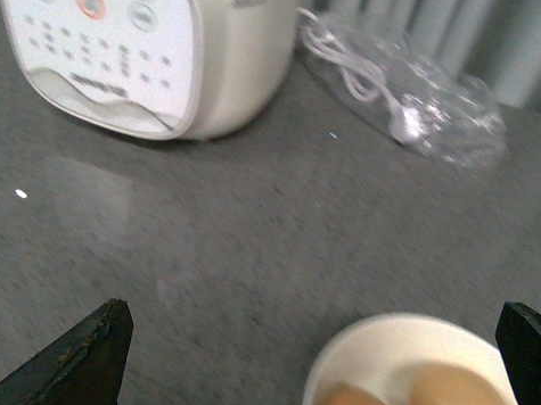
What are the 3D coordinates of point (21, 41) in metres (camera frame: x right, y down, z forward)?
(-0.179, -0.116, 0.325)

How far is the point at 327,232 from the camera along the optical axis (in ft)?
1.070

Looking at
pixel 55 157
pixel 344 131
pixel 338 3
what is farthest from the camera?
pixel 338 3

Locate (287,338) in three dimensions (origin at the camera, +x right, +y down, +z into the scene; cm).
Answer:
(1.0, 7.8, 25.7)

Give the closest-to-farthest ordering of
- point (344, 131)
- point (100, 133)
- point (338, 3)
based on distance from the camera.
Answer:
point (100, 133), point (344, 131), point (338, 3)

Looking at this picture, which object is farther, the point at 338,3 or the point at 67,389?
the point at 338,3

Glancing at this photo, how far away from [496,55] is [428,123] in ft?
0.619

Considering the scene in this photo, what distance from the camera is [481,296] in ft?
0.997

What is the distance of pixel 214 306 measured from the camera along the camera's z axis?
0.266m

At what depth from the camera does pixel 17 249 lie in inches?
10.87

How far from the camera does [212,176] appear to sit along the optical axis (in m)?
0.354

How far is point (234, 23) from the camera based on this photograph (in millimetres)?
296

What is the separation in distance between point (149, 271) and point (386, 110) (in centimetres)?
28.3

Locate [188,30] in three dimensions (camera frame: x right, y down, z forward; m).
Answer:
(-0.050, -0.106, 0.279)

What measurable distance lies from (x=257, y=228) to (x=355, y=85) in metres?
0.222

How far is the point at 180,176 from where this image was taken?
348mm

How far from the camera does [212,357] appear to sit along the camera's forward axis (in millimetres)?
242

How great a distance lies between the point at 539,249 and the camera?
349mm

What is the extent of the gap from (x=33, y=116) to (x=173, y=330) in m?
0.240

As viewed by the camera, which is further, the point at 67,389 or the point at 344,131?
the point at 344,131

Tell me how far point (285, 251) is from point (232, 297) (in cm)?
5.3

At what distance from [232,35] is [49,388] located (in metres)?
0.269

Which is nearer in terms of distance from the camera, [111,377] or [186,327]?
[111,377]
